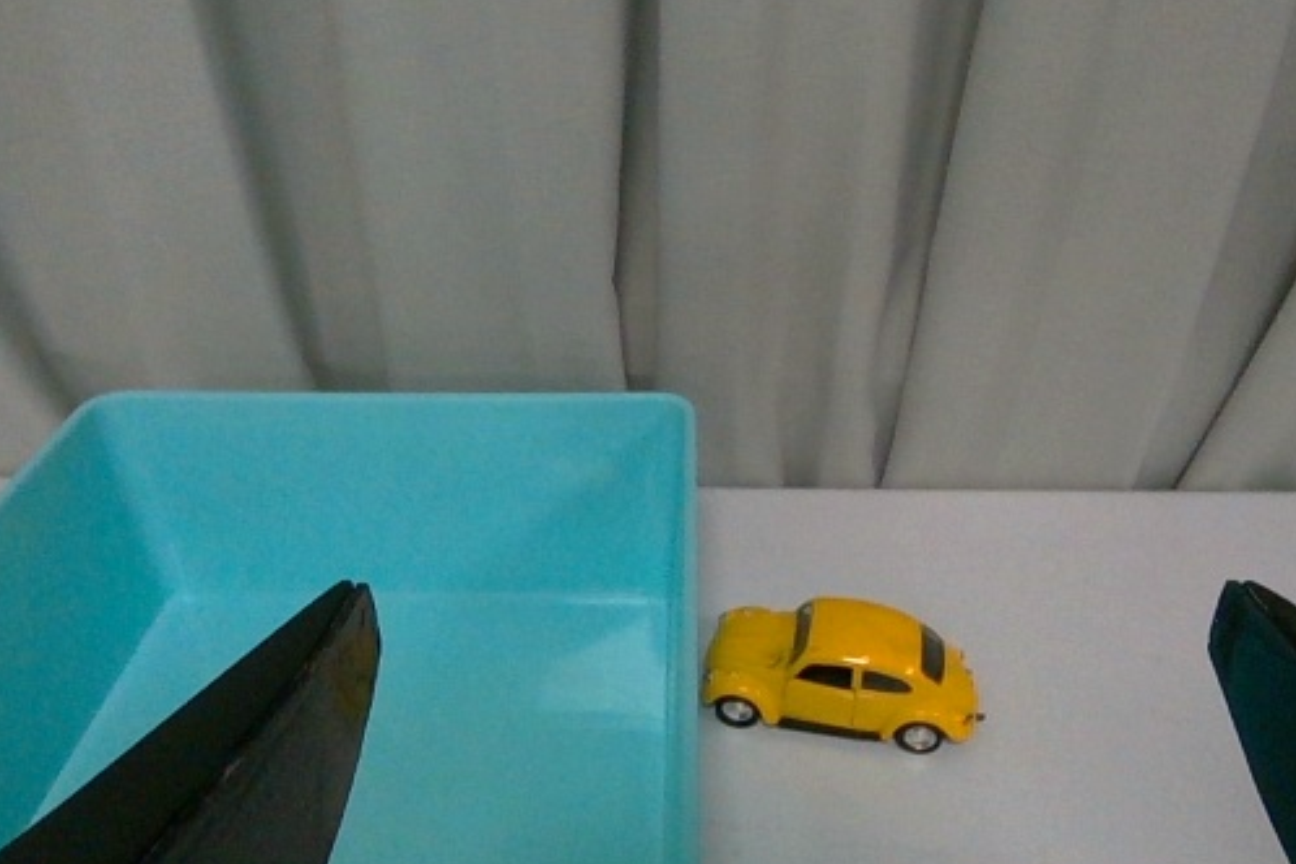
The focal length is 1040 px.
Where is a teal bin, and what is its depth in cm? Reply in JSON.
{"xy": [516, 526], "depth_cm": 44.1}
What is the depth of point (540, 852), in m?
0.36
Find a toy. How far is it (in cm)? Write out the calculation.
Location: (834, 667)
Edges: (837, 731), (856, 600)
Size in pixels = √((856 - 837)² + (731 - 600)²) = 132 px
True size ≈ 5.0 cm
Distance = focal length · true size / size in pixels = 1040 · 5.0 / 132 = 39.4 cm
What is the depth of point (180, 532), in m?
0.44
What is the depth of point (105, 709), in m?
0.40
